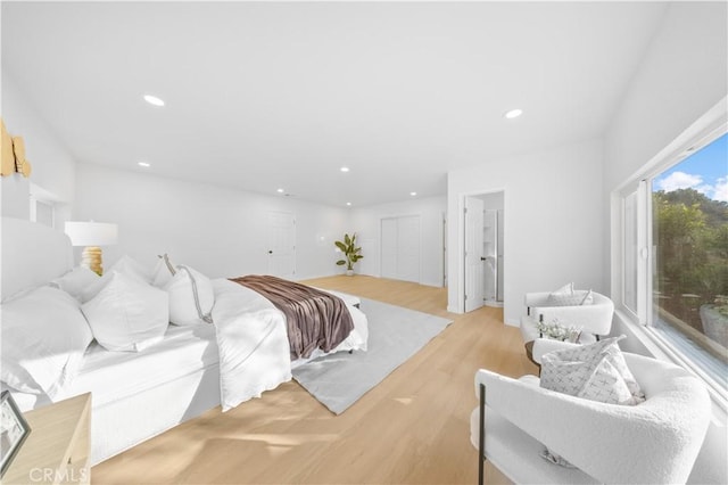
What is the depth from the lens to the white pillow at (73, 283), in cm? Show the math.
Opposite edges: (55, 279), (86, 298)
Actual span across the line of sight: about 27.5 cm
Span in the image = sqrt((86 - 55)^2 + (298 - 279)^2) = 36 px
Focal length: about 230 px
Depth = focal length * actual span / span in the image = 230 * 27.5 / 36 = 175.7 cm
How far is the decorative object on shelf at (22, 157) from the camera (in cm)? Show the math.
Opposite edges: (18, 136), (24, 177)
Actual span across the line of sight: about 32.8 cm
Span in the image = sqrt((24 - 18)^2 + (177 - 136)^2) = 41 px
Depth = focal length * actual span / span in the image = 230 * 32.8 / 41 = 184.0 cm
